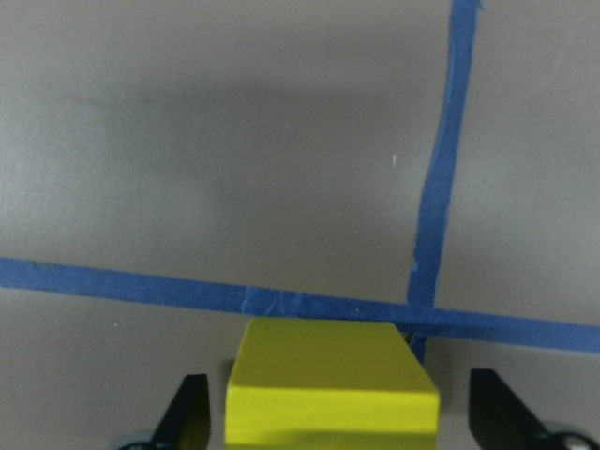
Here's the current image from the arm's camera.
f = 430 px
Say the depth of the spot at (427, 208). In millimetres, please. About 155 millimetres.
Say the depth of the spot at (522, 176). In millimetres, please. About 155 millimetres.
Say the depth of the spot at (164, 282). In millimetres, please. About 153 millimetres.
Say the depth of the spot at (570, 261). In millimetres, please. About 158 millimetres.
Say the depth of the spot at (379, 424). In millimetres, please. About 105 millimetres.
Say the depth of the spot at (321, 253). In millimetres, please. About 157 millimetres.
